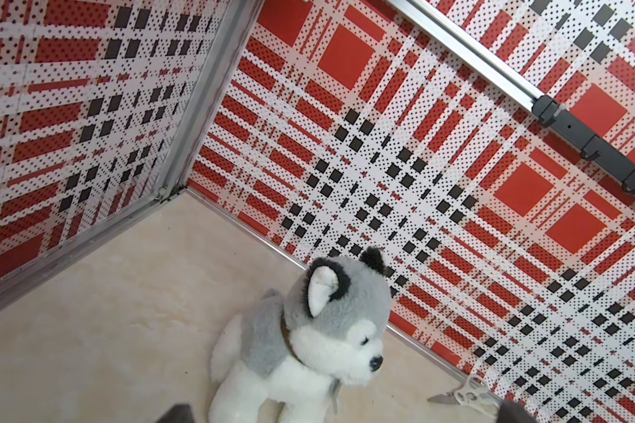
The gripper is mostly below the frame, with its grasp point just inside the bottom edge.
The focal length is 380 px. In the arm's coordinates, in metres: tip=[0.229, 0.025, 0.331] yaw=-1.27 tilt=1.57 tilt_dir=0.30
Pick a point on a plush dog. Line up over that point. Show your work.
Plush dog: at (302, 347)
Going straight down, the gripper lands: below the image
Error right in the image: about 0.067 m
Error up in the image: about 0.204 m
Image right, in the arm's axes = (cos(yaw), sin(yaw)) = (cos(-1.27), sin(-1.27)) = (0.296, -0.955)
Image up, in the arm's axes = (-sin(yaw), cos(yaw)) = (0.955, 0.296)
Move = error right * image right + error up * image up = 0.067 * (0.296, -0.955) + 0.204 * (0.955, 0.296) = (0.215, -0.004) m
New position = tip + move = (0.229, 0.025) + (0.215, -0.004) = (0.444, 0.021) m
Distance to move = sqrt(0.215^2 + (-0.004)^2) = 0.215 m
Already lined up (within 0.02 m)? 0.215 >= 0.02, so no
